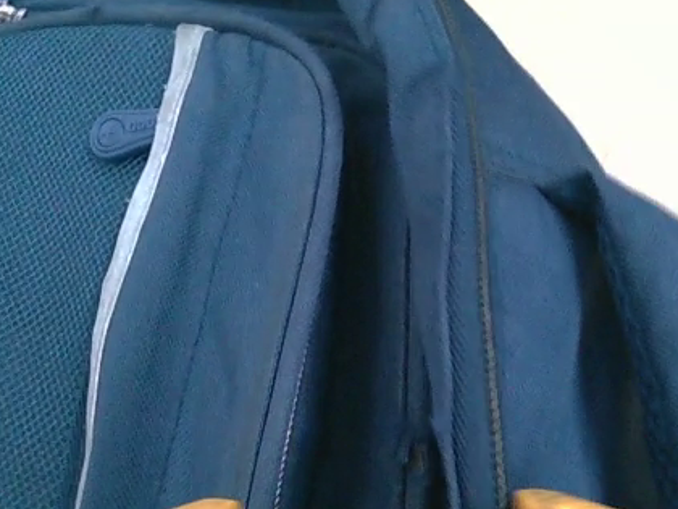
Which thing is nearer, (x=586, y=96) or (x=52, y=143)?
(x=52, y=143)

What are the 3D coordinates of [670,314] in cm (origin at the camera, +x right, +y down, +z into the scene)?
(5.6, 1.0, 10.4)

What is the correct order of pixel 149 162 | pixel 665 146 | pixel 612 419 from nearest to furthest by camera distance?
pixel 612 419
pixel 149 162
pixel 665 146

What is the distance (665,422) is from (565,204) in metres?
0.04

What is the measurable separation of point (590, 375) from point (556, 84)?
0.617ft

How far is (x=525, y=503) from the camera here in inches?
3.32

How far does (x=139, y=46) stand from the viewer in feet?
0.55

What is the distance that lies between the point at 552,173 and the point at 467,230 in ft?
0.09

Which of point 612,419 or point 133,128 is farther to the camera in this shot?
point 133,128

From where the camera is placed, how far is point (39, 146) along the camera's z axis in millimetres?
165

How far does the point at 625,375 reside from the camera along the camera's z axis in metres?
0.11

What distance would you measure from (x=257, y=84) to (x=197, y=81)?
0.054ft

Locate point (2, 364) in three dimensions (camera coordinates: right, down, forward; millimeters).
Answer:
(-87, 29, 166)

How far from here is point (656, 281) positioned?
4.16 inches

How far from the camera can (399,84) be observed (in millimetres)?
110

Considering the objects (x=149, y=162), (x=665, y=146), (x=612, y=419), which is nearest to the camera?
(x=612, y=419)

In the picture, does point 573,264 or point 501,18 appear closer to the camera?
point 573,264

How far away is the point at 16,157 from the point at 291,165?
7.8 centimetres

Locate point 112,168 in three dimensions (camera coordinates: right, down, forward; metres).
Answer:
(-0.055, -0.021, 0.158)

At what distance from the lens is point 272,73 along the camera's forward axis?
0.15 m

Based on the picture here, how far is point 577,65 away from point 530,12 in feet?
0.12

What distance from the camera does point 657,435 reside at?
99 millimetres

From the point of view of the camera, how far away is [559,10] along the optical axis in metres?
0.28
